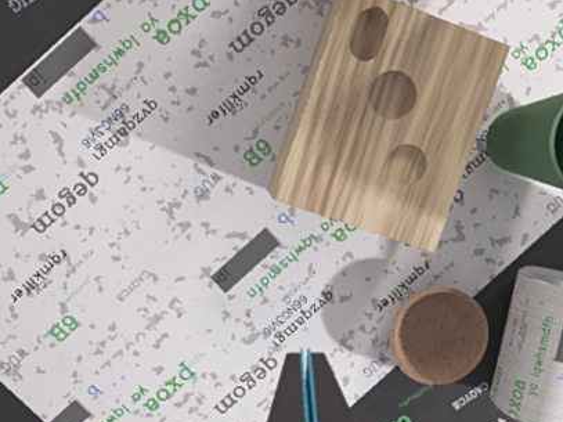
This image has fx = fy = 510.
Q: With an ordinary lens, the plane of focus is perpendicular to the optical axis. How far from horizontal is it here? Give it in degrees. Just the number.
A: 10
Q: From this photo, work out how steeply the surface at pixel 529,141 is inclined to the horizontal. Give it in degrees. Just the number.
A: 84
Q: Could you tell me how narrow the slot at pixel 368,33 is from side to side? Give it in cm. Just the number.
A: 2.1
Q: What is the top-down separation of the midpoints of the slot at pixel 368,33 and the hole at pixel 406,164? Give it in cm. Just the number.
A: 9.6
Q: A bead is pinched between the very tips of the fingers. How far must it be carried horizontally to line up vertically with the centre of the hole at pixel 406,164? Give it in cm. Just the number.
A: 11.4
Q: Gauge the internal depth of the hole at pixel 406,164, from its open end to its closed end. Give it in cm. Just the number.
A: 0.6
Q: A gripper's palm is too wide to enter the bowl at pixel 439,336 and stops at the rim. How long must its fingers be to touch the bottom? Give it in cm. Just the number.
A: 2.0
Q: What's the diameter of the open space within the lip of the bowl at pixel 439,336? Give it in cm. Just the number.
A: 7.7
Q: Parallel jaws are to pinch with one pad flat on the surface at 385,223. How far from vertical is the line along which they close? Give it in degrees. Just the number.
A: 0
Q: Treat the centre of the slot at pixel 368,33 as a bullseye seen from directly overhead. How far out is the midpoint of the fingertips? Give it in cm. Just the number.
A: 15.2
